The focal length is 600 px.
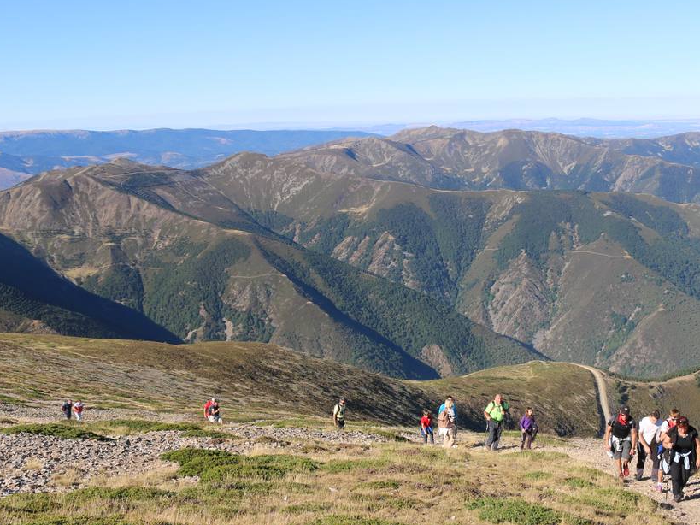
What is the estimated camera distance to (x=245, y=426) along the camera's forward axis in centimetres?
4539

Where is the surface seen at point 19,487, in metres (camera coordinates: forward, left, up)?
(20.71, 11.38, -7.82)

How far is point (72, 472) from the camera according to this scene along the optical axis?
23.8 meters

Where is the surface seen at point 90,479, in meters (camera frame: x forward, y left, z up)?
(22.73, 9.83, -8.28)

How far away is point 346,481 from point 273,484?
3.06 m

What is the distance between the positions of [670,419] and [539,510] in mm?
7510

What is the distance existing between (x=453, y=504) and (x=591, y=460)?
15796 mm

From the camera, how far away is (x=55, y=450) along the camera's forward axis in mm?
28894

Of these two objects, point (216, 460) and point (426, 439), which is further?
point (426, 439)

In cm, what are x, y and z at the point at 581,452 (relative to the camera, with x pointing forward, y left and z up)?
(3833, -1508, -1246)

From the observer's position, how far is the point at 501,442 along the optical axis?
42.2 m

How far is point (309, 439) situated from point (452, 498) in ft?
61.7

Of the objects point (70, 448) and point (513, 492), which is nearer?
point (513, 492)

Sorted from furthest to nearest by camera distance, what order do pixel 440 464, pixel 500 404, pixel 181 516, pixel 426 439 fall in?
pixel 426 439 > pixel 500 404 > pixel 440 464 > pixel 181 516

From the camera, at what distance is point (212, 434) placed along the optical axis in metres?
36.4

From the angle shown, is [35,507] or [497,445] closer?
[35,507]

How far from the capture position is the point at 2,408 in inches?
1959

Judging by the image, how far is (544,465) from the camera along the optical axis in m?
29.6

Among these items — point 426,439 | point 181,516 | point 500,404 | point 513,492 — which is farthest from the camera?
point 426,439

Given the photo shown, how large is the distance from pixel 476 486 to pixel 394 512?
6.00m

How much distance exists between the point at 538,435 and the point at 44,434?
37.9 m

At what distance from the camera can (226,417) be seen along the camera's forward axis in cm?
5564

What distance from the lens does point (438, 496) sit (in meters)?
22.0
